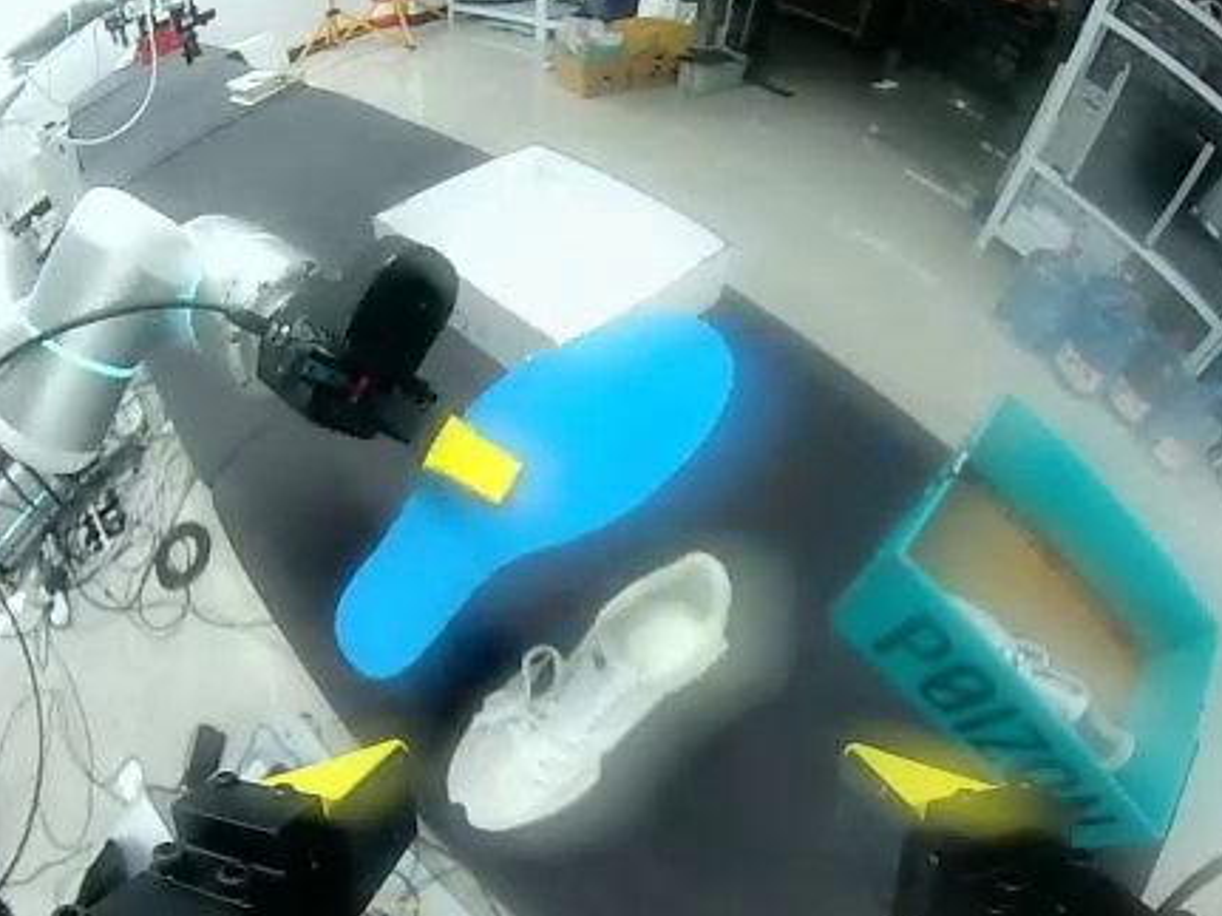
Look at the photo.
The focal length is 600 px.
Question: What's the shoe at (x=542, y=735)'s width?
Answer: approx. 92mm

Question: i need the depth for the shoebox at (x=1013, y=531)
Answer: approx. 628mm

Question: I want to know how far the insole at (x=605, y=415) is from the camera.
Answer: approx. 255mm

